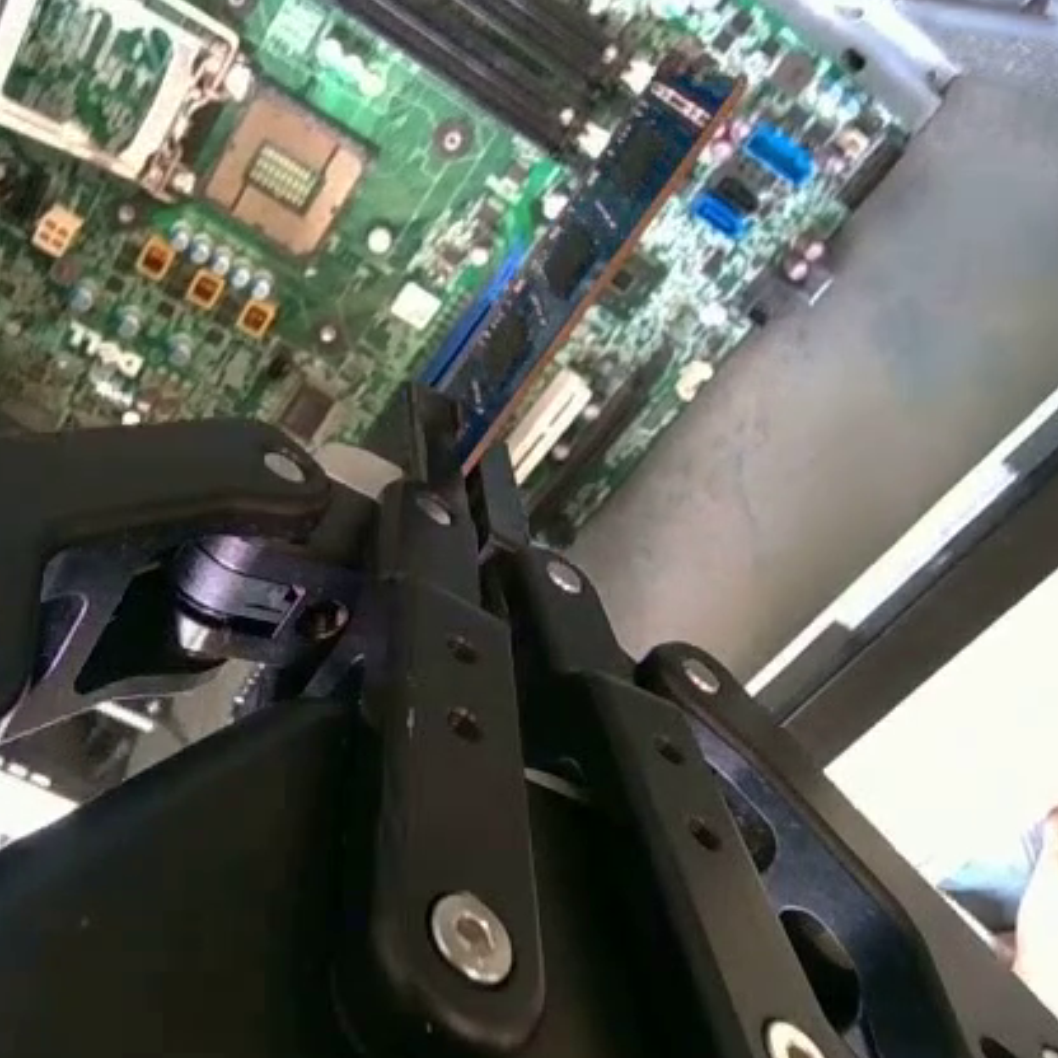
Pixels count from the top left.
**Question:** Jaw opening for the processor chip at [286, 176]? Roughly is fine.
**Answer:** 4 centimetres.

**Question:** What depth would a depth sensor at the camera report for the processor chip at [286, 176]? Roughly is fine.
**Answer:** 31 centimetres.

